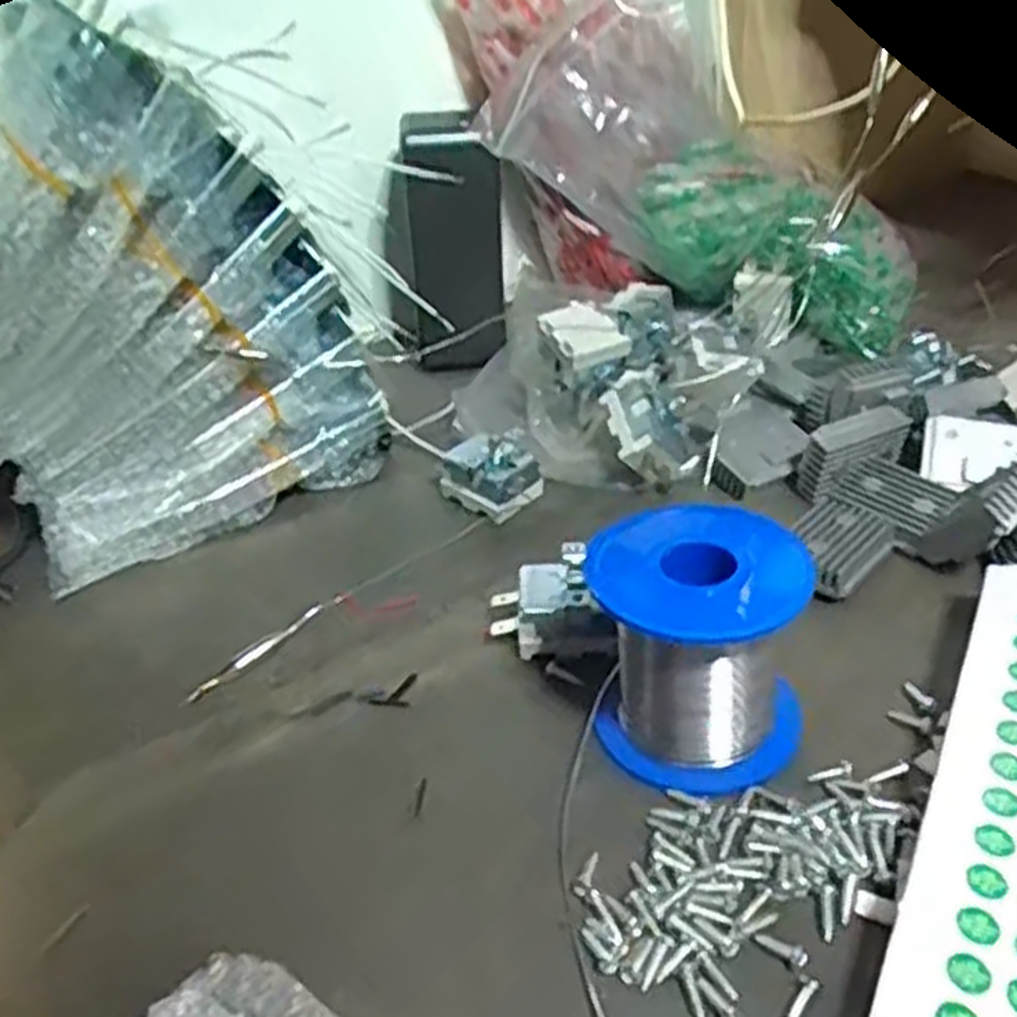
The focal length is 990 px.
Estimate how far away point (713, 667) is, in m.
0.27
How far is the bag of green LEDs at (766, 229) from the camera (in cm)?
54.8
